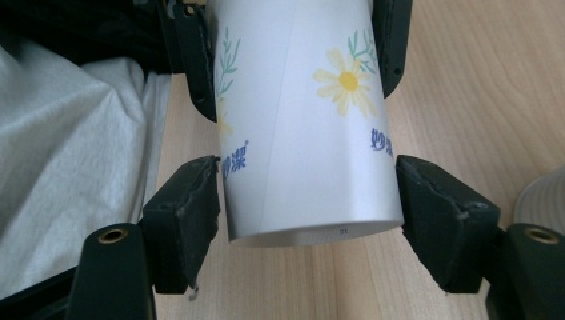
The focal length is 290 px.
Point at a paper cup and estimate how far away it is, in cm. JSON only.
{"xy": [311, 187], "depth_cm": 7.1}
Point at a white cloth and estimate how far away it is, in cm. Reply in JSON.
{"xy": [83, 112], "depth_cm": 20.6}
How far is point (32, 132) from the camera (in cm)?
17.5
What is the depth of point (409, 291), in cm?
15.7
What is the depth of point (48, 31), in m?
0.238
